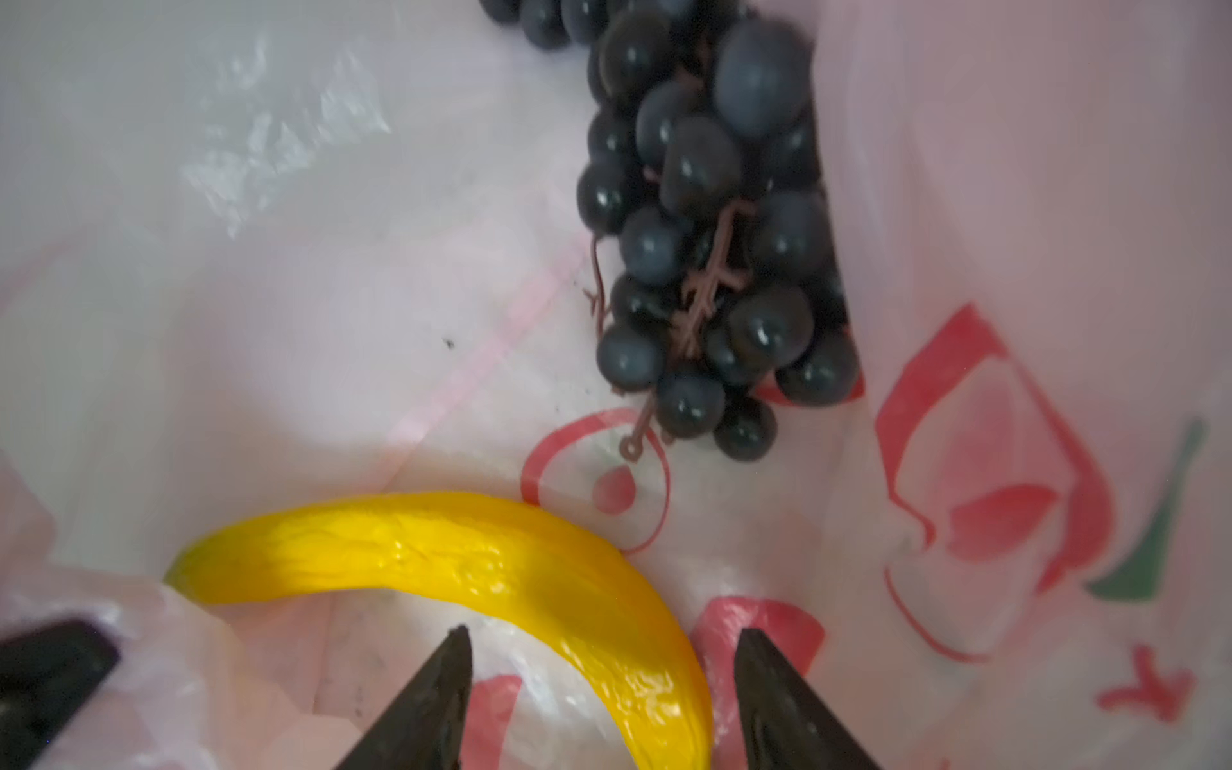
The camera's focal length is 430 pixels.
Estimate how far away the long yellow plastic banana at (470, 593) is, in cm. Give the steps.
True span ≈ 13.8 cm
Opposite edges: (266, 516), (706, 683)
Span in pixels = √((706 − 266)² + (683 − 516)²) = 471 px
Distance = focal length × true span ÷ span in pixels = 430 × 13.8 ÷ 471 = 12.6 cm
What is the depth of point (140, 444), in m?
0.17
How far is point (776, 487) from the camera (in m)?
0.14
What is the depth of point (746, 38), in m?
0.08
